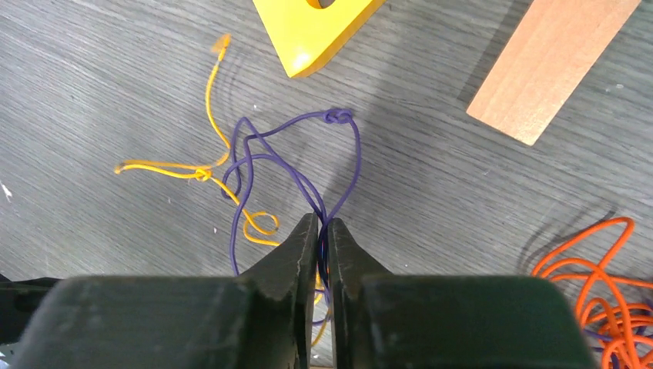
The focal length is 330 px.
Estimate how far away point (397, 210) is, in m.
0.150
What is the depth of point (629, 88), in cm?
10.9
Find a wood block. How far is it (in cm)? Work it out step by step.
Location: (567, 28)
Opposite edges: (517, 29), (582, 78)
Apparent span = sqrt((582 - 517)^2 + (78 - 29)^2) = 81 px
Real span ≈ 2.5 cm
Distance from the camera = focal length * real span / apparent span = 330 * 2.5 / 81 = 10.2 cm
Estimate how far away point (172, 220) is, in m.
0.203
